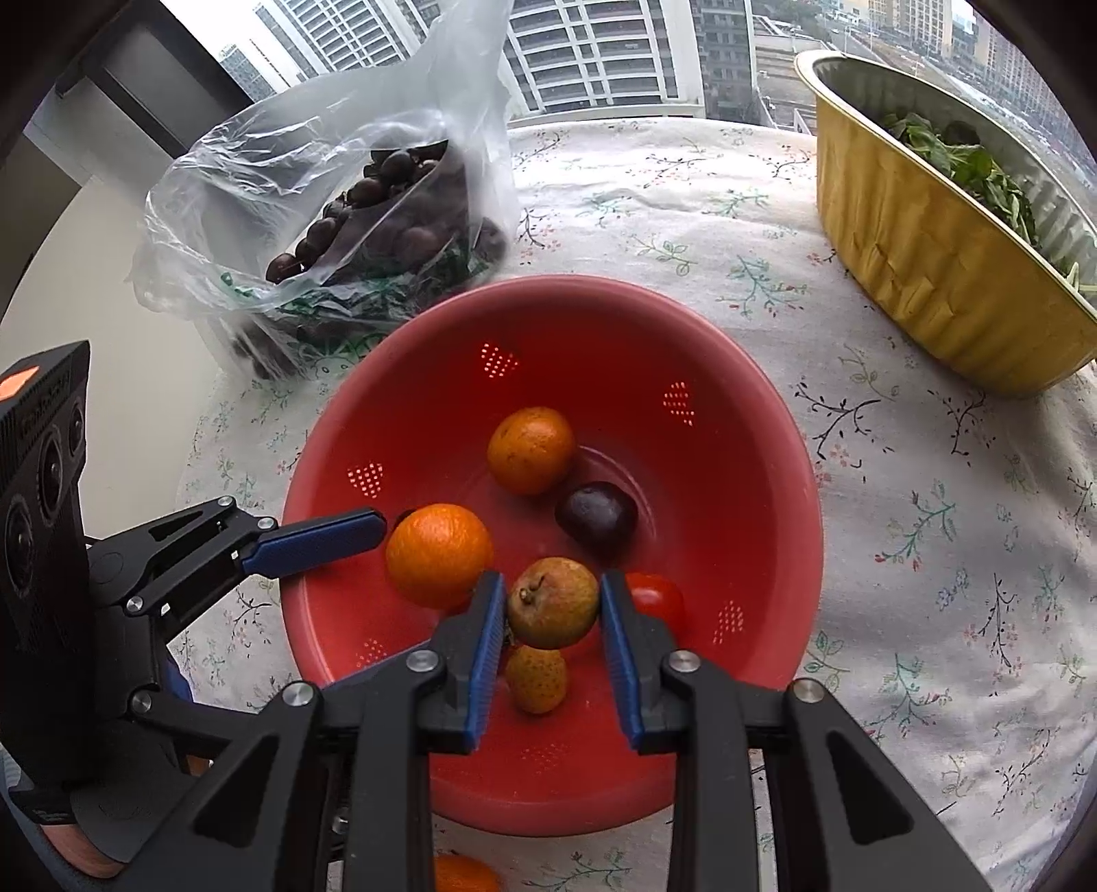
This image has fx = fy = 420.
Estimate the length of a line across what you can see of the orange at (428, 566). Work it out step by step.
Actual size ≈ 4.0 cm
Edge pixels: (406, 598), (468, 509)
Size in pixels = √((468 − 406)² + (598 − 509)²) = 108 px
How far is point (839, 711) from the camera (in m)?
0.056
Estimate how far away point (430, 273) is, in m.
0.218
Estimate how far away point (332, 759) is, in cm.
6.2
